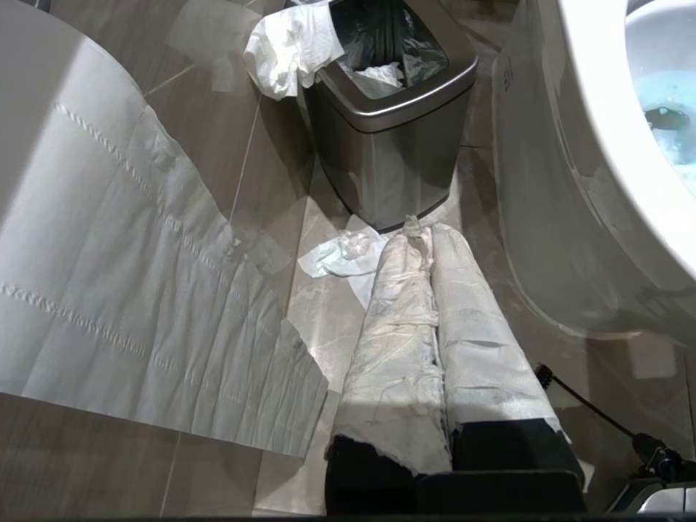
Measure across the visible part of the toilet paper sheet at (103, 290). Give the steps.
True span ≈ 10.5 cm
Edge pixels: (79, 408), (143, 99)
Span in pixels = √((143 − 79)² + (408 − 99)²) = 316 px
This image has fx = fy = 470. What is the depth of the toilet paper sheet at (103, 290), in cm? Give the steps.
Distance from the camera = focal length × true span / span in pixels = 470 × 10.5 / 316 = 15.6 cm
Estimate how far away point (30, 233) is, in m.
0.127
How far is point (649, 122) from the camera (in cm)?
60.2
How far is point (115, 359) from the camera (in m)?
0.164
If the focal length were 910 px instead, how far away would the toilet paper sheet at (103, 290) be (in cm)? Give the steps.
Distance from the camera = focal length × true span / span in pixels = 910 × 10.5 / 316 = 30.2 cm
